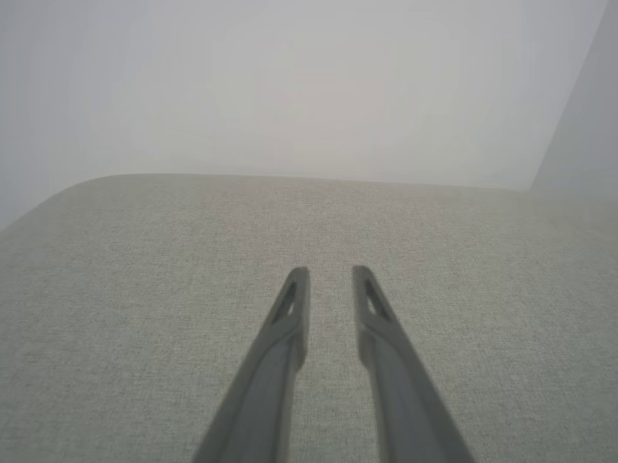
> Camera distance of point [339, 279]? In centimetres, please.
I'd estimate 28.7 centimetres.
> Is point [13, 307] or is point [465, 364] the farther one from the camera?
Point [13, 307] is the more distant one.
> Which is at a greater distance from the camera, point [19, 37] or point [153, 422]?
That's point [19, 37].
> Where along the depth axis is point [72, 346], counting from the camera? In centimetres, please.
Somewhere near 23.7 centimetres.
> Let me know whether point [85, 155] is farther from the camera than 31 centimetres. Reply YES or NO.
YES.
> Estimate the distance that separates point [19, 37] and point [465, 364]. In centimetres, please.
I'd say 84.3 centimetres.
